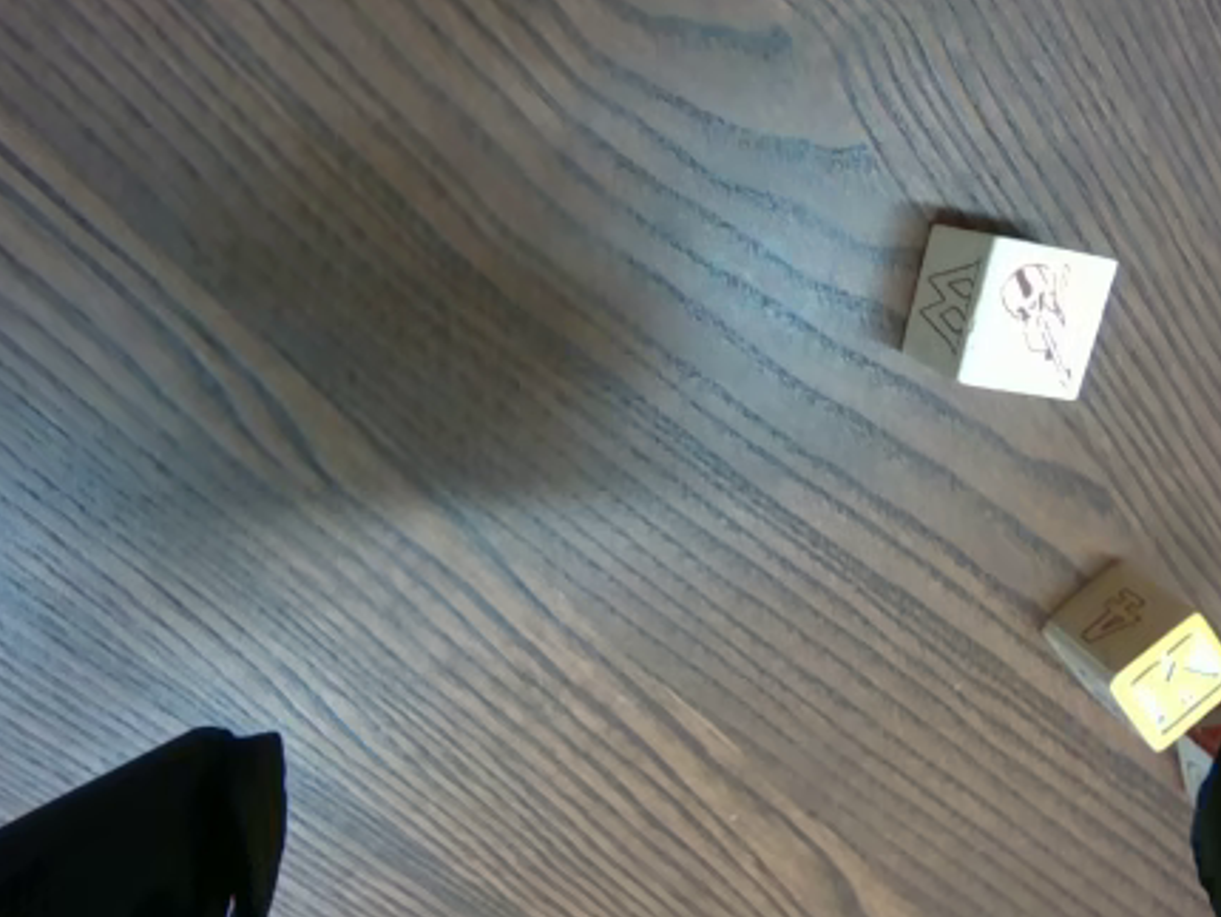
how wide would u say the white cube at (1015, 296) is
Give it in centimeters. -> 3.8
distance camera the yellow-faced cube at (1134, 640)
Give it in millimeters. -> 228
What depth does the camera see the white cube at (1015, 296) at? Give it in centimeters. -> 18.7
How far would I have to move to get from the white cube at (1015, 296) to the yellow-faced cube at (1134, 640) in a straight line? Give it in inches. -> 3.9
